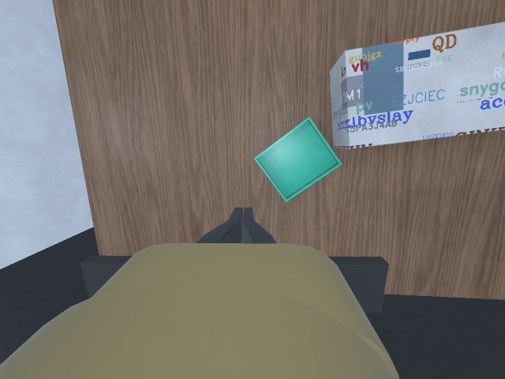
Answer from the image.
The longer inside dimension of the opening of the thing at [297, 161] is 0.071 m.
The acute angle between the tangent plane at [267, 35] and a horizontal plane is 0°.
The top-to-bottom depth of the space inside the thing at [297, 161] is 0.011 m.
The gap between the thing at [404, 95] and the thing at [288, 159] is 0.005 m.
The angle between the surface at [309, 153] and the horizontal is 0°.
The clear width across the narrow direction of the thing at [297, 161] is 0.060 m.
